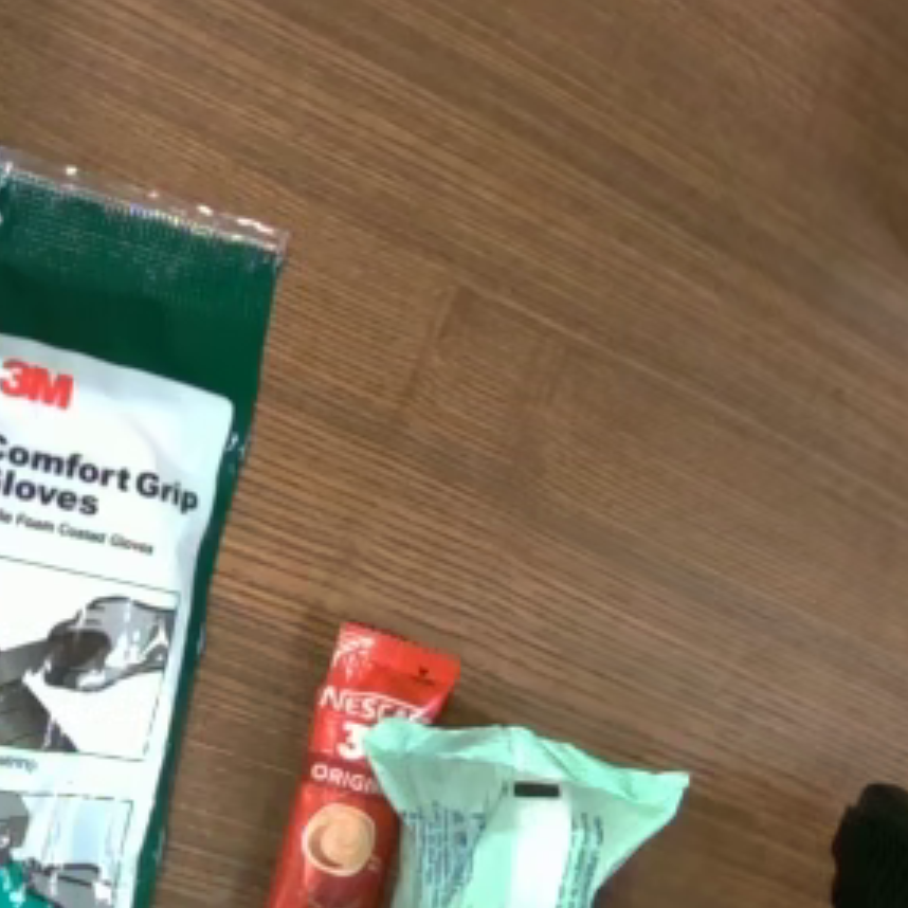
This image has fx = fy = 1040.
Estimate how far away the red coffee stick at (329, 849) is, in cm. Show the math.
Physical span ~ 2.5 cm
Edges: (287, 836), (389, 869)
Span in the image = sqrt((389 - 287)**2 + (869 - 836)**2) = 107 px
Distance from the camera = focal length * physical span / span in the image = 1040 * 2.5 / 107 = 24.3 cm
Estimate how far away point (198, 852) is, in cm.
24.4
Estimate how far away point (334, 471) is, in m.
0.260
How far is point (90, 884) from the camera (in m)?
0.223
